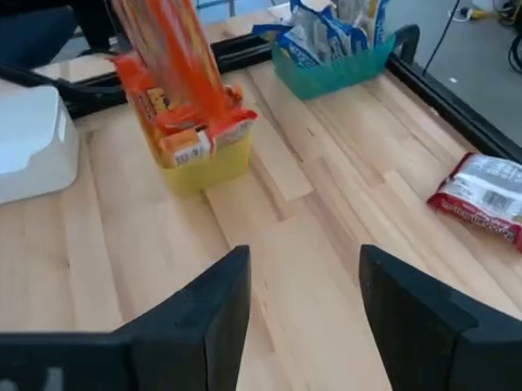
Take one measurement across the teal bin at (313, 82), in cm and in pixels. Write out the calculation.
True size ≈ 18.2 cm
Edges: (276, 73), (382, 65)
Size in pixels = √((382 - 276)² + (73 - 65)²) = 106 px
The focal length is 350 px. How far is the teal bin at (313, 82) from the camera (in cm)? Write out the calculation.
Distance from the camera = focal length · true size / size in pixels = 350 · 18.2 / 106 = 60.1 cm
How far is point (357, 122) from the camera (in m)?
0.55
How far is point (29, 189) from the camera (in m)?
0.47
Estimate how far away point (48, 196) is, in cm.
48.7
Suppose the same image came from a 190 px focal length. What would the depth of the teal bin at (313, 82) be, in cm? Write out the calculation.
Distance from the camera = focal length · true size / size in pixels = 190 · 18.2 / 106 = 32.6 cm
